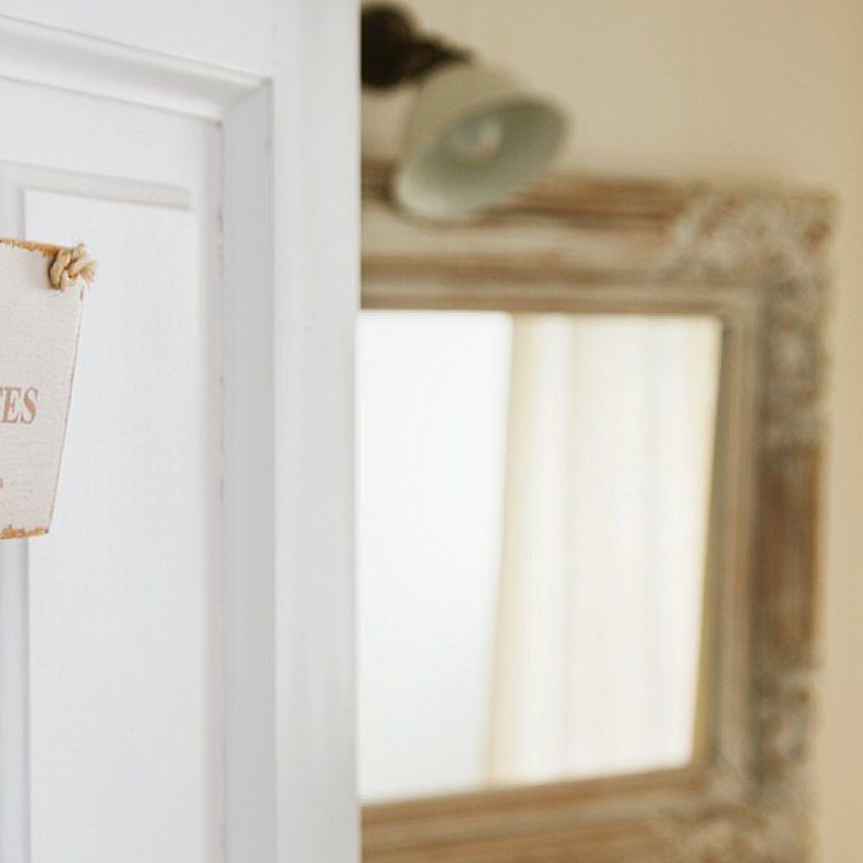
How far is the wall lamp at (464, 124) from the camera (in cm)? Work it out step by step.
Opposite edges: (407, 10), (407, 214)
True size ≈ 17.9 cm
Apparent size = 214 - 10 = 204 px
Focal length ≈ 1820 px
Depth = focal length · true size / apparent size = 1820 · 17.9 / 204 = 159.7 cm
